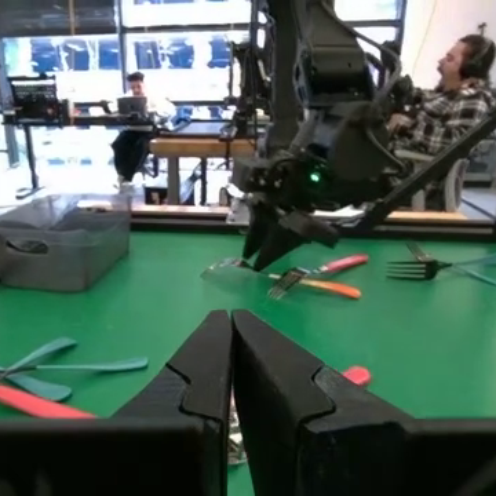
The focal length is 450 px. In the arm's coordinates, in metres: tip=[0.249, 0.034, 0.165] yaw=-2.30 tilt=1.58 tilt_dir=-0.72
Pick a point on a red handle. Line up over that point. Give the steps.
Red handle: pixel (37, 407)
Spot straight below the gripper: below the image
Error right in the image ≈ -0.127 m
Error up in the image ≈ 0.183 m
Image right, in the arm's axes = (cos(yaw), sin(yaw)) = (cos(-2.30), sin(-2.30)) = (-0.666, -0.746)
Image up, in the arm's axes = (-sin(yaw), cos(yaw)) = (0.746, -0.666)
Move = error right · image right + error up · image up = -0.127 · (-0.666, -0.746) + 0.183 · (0.746, -0.666) = (0.221, -0.027) m
Goal = tip + move = (0.249, 0.034) + (0.221, -0.027) = (0.470, 0.007) m
Length of the move = √(0.221² + (-0.027)²) = 0.223 m
Lined up before moving (within 0.02 m)? 0.223 ≥ 0.02, so no
